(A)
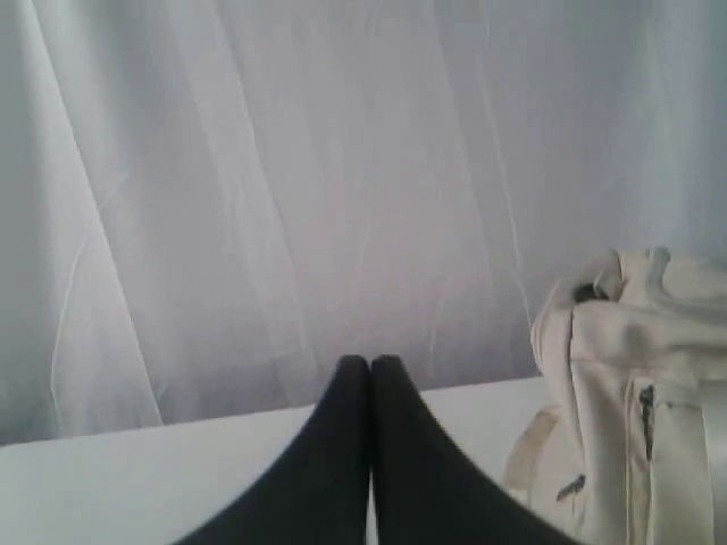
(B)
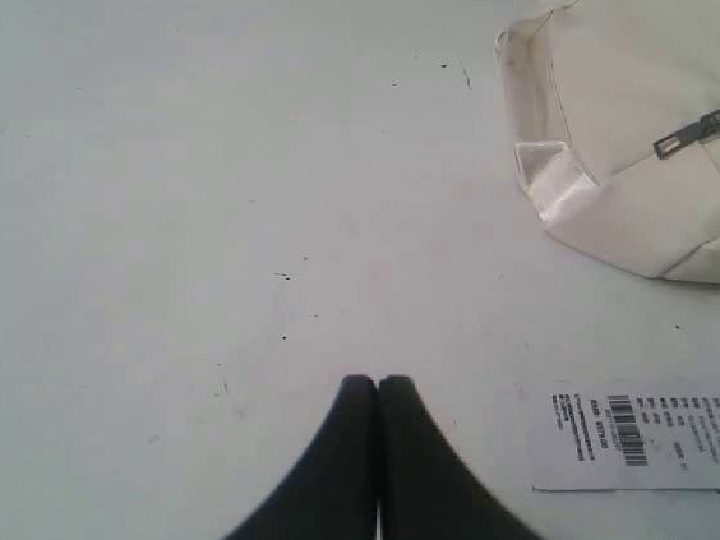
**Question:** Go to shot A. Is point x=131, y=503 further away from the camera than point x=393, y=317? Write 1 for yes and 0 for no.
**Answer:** 0

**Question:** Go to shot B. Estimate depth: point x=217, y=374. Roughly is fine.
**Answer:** 275 mm

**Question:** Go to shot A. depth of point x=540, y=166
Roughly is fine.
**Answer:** 702 mm

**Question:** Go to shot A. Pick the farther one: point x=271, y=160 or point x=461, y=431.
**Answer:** point x=271, y=160

